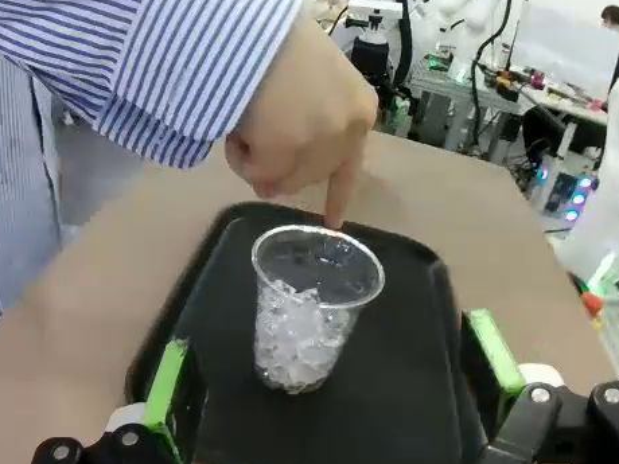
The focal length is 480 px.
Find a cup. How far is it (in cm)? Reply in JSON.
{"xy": [311, 312], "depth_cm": 30.8}
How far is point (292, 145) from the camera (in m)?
0.229
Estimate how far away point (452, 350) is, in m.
0.438
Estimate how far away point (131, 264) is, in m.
0.444
